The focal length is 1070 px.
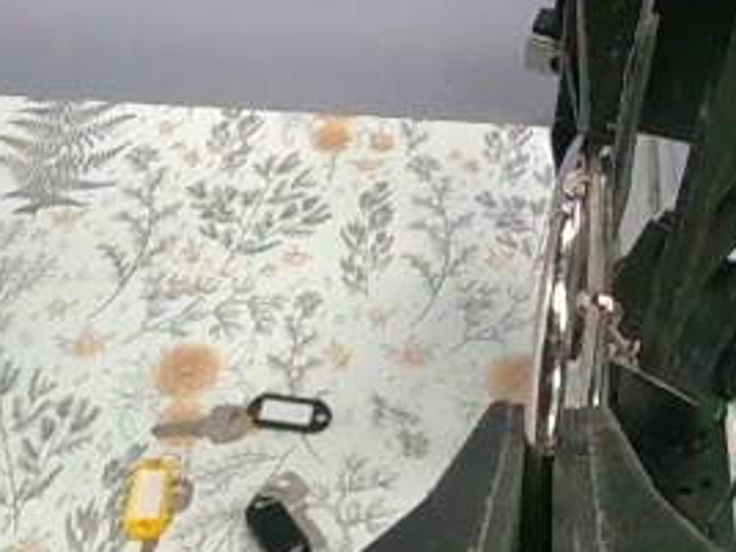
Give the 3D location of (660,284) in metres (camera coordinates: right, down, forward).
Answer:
(0.060, 0.002, 0.215)

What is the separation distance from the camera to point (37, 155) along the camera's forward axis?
2.689ft

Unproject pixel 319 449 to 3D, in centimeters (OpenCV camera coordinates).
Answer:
(-2.6, 10.1, 63.5)

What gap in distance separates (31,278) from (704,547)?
69.7 centimetres

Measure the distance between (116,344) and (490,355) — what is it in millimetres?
231

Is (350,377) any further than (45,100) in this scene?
No

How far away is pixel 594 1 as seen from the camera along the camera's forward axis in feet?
0.714

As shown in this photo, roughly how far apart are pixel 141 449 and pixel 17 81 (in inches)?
16.06

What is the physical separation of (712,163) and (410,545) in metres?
0.146

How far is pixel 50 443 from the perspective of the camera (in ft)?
2.139

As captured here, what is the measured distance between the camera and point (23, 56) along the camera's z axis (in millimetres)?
906

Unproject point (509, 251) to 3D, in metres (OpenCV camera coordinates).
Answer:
(0.097, -0.017, 0.727)

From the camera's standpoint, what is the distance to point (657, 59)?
24.3 centimetres

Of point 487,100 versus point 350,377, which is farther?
point 487,100

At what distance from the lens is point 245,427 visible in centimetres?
64.8

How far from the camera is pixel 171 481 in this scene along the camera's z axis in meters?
0.627

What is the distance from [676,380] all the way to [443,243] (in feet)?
0.807

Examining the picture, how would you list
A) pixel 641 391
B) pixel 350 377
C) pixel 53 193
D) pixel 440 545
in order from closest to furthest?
pixel 440 545
pixel 641 391
pixel 350 377
pixel 53 193

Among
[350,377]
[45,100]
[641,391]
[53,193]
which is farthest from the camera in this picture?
[45,100]

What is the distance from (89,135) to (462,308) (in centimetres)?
32.0

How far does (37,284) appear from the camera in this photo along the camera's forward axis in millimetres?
736

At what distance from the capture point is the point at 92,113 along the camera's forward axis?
0.848 meters

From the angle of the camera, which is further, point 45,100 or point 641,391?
point 45,100
